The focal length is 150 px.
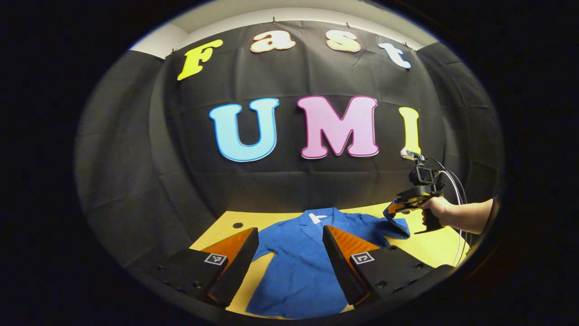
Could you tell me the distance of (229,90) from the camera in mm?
550

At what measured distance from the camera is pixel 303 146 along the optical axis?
61.2 cm

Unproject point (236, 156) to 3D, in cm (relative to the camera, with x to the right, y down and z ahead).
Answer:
(-25.1, -5.4, 64.5)

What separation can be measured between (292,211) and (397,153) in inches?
25.00

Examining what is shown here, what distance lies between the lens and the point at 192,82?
53.0 cm

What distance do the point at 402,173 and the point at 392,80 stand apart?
54.6 cm

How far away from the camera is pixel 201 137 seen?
62.8 cm

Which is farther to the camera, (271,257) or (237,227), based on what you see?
(237,227)

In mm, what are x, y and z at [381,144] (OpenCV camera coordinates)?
(419, -114, 564)

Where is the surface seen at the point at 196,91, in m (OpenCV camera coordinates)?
(-0.497, -0.454, 0.548)

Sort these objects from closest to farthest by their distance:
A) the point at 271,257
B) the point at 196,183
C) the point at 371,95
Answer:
the point at 271,257, the point at 371,95, the point at 196,183

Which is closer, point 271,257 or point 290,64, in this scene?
point 271,257

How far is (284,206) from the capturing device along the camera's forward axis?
2.339 feet

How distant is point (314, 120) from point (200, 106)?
57.3 cm

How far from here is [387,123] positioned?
0.530m

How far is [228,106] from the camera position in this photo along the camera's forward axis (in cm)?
57.1

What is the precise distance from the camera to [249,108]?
574mm

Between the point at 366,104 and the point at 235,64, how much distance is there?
65.2 cm

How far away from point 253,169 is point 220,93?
1.488 ft

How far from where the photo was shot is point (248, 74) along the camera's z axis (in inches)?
20.61

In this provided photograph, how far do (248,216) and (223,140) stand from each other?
1.452ft

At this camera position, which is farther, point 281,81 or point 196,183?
point 196,183

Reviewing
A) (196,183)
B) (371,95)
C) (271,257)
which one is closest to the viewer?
(271,257)
